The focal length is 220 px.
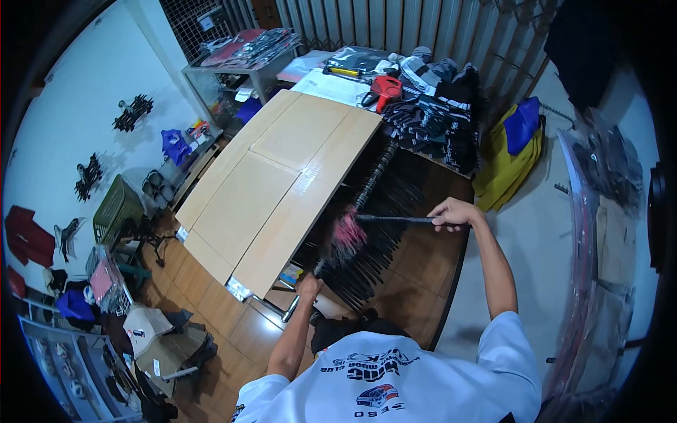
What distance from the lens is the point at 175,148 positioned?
1.46 meters

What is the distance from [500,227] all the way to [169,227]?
2.91 meters

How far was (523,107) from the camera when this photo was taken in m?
0.64

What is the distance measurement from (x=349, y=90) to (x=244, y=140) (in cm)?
49.2

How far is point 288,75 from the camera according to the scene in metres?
1.08

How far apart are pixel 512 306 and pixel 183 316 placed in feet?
7.18

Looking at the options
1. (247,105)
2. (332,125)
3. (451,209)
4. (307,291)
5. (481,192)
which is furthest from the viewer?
(247,105)

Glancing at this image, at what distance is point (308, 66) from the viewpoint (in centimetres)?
110.9

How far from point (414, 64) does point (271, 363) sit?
114.6cm

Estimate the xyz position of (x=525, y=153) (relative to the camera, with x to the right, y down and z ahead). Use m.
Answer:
(0.961, -0.318, 0.733)

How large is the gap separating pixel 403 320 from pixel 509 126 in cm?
145.5

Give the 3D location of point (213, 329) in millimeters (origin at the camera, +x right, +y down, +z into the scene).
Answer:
(-997, 932, 1404)

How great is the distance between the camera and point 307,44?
6.167 feet

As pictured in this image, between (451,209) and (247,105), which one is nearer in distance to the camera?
(451,209)

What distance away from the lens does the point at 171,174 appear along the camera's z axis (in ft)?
5.44

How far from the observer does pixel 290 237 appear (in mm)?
605

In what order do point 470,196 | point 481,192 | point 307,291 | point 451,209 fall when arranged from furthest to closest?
point 470,196 → point 481,192 → point 307,291 → point 451,209

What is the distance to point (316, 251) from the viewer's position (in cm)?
70.3

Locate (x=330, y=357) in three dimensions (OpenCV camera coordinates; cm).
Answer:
(-1.0, 31.1, 40.7)

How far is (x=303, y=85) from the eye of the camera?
0.88 m

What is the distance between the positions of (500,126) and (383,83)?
34.65 inches

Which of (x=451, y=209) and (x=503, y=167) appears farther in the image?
(x=503, y=167)

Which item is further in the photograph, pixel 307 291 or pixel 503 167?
pixel 503 167
